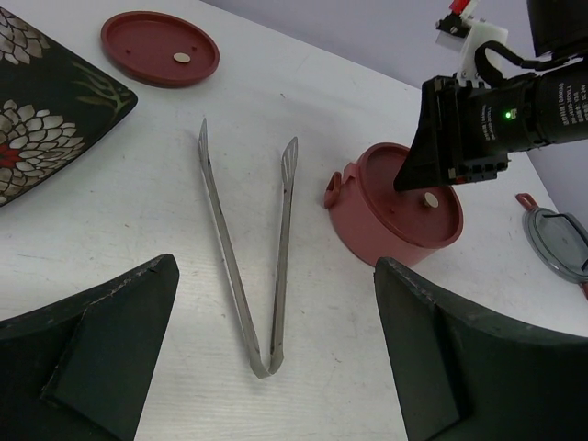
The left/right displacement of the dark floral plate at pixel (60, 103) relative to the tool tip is 226 mm to the left.
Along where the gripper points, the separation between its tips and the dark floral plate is 240 mm.
